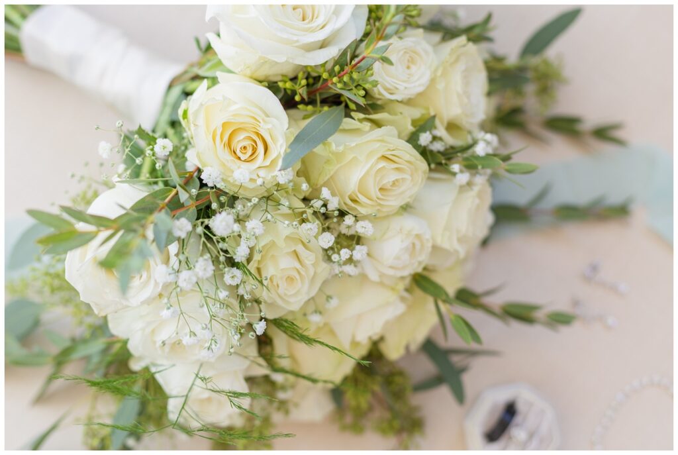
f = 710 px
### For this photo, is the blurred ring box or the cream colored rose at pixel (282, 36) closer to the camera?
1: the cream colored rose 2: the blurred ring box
1: the cream colored rose

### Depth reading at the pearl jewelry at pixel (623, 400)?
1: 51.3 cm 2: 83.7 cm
1: 51.3 cm

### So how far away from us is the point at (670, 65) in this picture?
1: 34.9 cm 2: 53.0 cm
2: 53.0 cm

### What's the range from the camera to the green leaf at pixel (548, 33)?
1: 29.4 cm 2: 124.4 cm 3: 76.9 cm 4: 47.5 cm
4: 47.5 cm

